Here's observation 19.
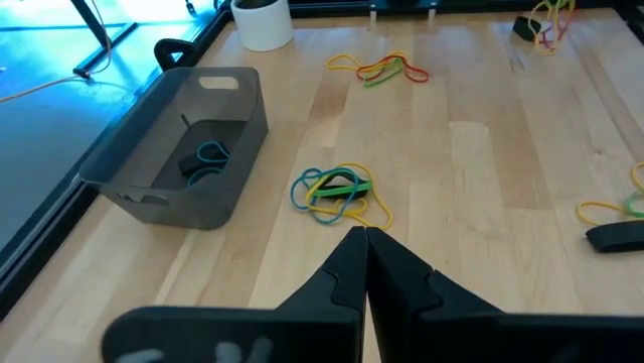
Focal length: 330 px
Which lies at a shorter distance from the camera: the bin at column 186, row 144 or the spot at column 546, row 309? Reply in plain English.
The spot at column 546, row 309 is closest.

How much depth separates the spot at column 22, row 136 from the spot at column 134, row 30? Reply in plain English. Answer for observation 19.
Depth difference is 83.0 cm.

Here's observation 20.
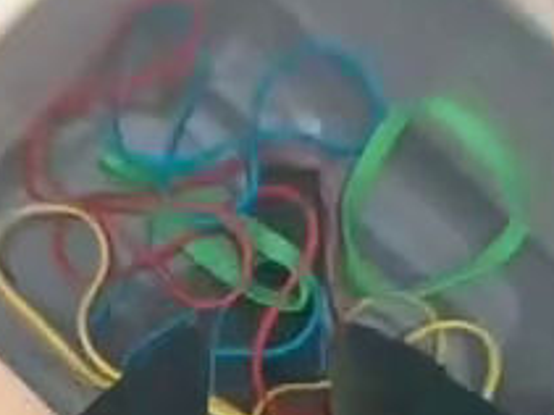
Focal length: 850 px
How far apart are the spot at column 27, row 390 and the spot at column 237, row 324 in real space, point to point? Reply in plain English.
Roughly 6.8 cm.

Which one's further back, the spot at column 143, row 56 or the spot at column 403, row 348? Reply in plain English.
My answer is the spot at column 143, row 56.

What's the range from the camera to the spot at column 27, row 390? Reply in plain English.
It's roughly 25.0 cm from the lens.

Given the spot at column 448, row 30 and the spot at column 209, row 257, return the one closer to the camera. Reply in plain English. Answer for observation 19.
Closer: the spot at column 209, row 257

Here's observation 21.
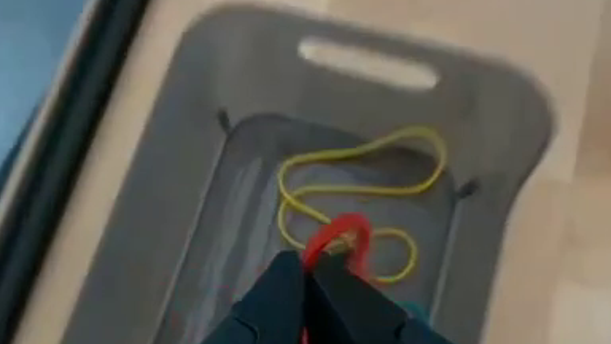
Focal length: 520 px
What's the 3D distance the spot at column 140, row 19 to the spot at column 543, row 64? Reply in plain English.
21.8 cm or so.

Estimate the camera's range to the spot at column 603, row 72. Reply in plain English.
The camera is 27.5 cm from the spot at column 603, row 72.

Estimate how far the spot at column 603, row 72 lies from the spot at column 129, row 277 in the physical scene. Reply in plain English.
approx 25.5 cm

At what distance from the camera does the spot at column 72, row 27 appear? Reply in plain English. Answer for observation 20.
Roughly 24.2 cm from the viewpoint.

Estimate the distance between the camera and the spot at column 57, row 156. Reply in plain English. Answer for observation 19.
187.1 cm, roughly.

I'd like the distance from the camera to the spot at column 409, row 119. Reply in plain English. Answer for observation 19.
The depth is 43.4 cm.

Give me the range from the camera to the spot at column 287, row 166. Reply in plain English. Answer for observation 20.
It's roughly 25.4 cm from the lens.

